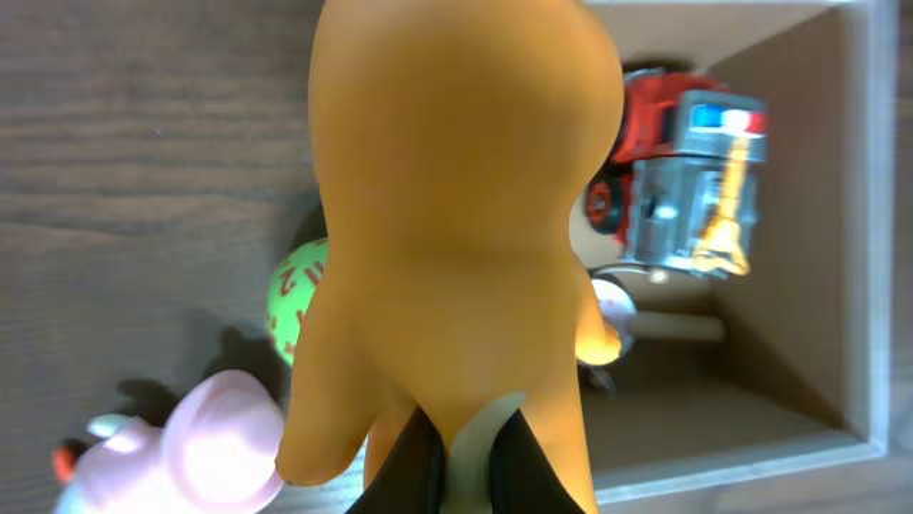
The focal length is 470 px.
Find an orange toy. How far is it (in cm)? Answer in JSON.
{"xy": [467, 244], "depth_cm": 7.6}
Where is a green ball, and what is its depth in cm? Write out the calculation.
Location: (300, 271)
Edge pixels: (274, 346), (308, 243)
Apparent size = √((308 − 274)² + (346 − 243)²) = 108 px
Actual size ≈ 4.7 cm
Distance = focal length × actual size / apparent size = 470 × 4.7 / 108 = 20.5 cm
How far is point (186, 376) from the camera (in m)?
0.247
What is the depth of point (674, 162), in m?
0.203
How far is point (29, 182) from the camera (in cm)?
22.9
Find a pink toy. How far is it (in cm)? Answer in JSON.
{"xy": [186, 469], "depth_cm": 19.5}
